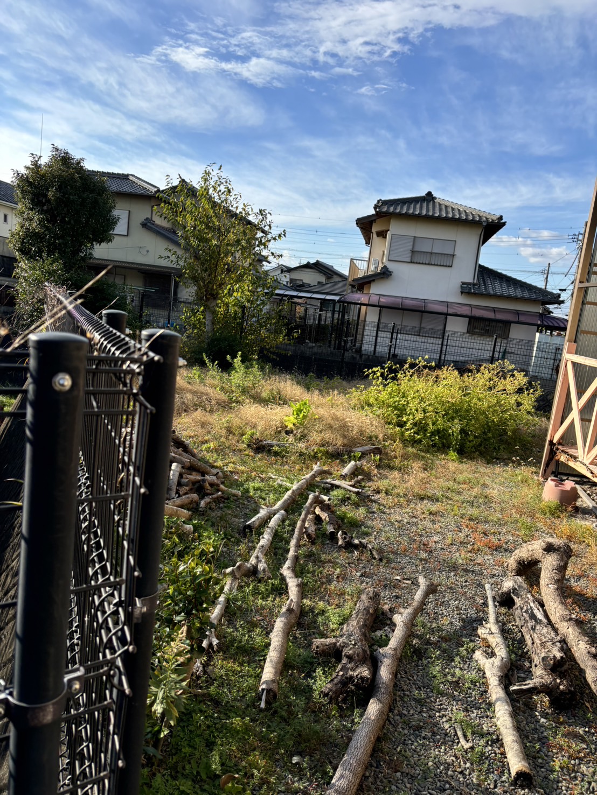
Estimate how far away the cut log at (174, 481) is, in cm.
522.7
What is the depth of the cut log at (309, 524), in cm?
498.0
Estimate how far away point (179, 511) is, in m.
4.637
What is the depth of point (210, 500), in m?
5.285
